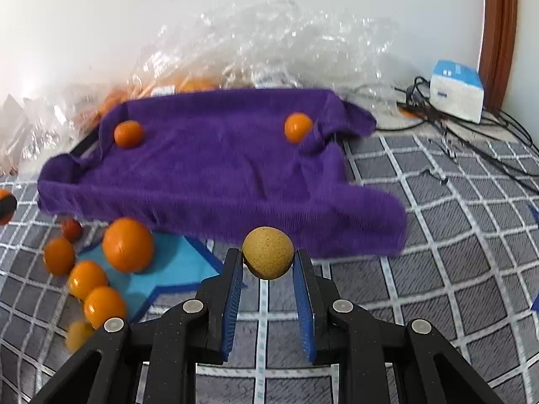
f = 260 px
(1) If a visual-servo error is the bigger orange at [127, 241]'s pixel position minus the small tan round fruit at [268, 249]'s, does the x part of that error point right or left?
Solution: Left.
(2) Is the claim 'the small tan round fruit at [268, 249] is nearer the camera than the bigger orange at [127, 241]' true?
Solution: Yes.
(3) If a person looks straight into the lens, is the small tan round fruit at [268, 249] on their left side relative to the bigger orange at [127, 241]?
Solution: Yes.
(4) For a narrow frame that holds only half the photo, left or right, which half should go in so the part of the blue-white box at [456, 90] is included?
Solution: Right.
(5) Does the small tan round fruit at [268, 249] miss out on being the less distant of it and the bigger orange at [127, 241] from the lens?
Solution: No.
